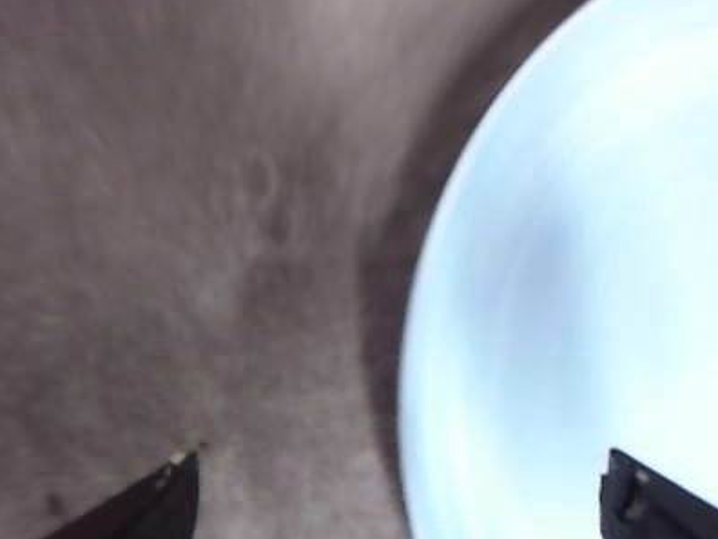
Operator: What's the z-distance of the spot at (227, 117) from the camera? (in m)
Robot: 0.174 metres
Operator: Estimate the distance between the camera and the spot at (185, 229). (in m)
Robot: 0.169 metres
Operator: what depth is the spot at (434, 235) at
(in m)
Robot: 0.163 metres
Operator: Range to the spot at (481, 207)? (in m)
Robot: 0.170 metres
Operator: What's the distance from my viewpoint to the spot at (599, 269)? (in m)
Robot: 0.179 metres
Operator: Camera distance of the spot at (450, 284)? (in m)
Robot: 0.168 metres
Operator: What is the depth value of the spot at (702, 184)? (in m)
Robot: 0.185 metres
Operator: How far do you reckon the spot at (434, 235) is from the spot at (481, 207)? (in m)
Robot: 0.014 metres
